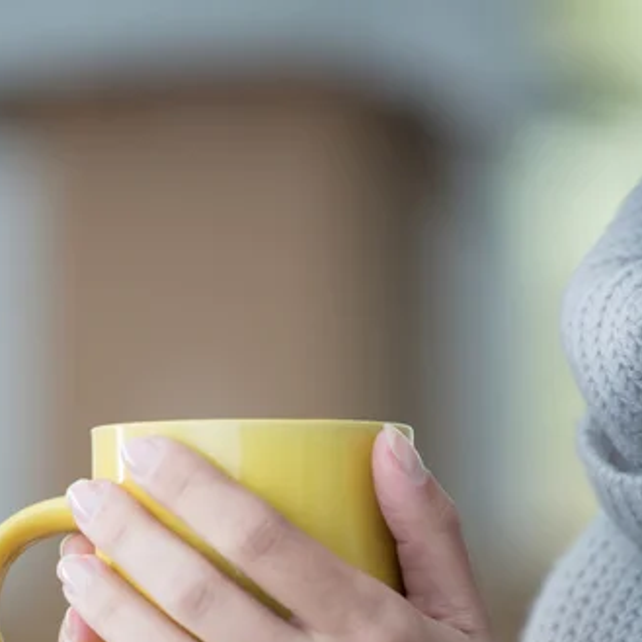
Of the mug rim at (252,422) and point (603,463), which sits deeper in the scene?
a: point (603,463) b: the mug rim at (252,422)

a

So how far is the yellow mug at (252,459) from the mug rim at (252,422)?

1.1 centimetres

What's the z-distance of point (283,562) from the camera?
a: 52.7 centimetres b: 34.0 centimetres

a

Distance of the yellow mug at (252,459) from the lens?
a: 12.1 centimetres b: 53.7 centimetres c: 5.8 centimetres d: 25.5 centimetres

b

